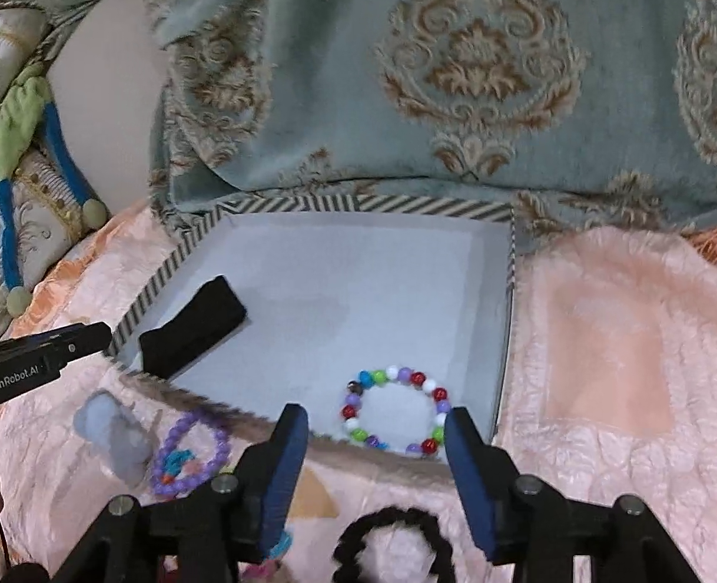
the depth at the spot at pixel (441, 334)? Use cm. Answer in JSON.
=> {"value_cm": 25.1}
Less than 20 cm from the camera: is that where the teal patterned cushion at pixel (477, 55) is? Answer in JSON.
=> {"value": false}
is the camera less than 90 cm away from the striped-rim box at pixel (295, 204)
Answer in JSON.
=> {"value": true}
